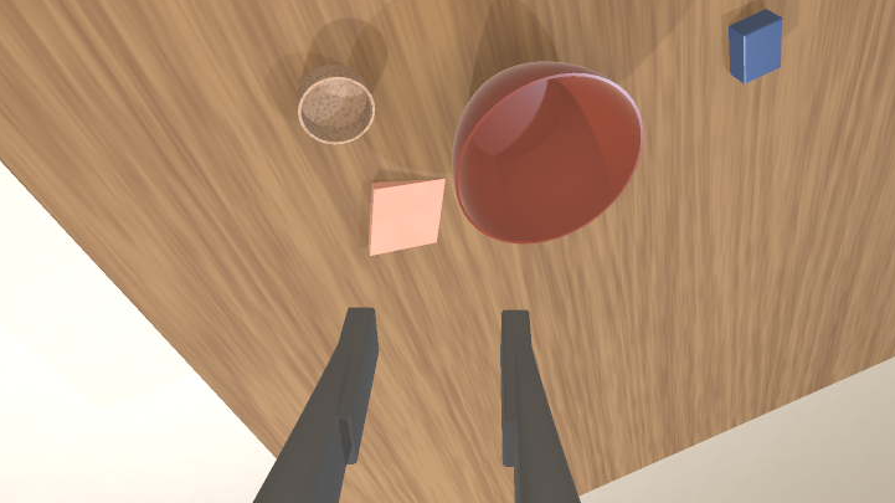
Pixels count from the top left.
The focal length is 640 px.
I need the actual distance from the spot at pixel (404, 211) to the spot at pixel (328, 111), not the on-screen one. about 10.4 centimetres
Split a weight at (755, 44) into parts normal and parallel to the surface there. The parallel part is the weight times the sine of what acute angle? about 0°
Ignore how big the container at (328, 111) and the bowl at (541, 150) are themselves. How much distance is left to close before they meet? about 5.4 centimetres
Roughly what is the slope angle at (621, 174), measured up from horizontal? about 82°
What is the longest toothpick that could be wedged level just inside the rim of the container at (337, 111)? about 4.4 centimetres
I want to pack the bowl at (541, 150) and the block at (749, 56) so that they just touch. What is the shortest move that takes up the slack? about 11.8 centimetres
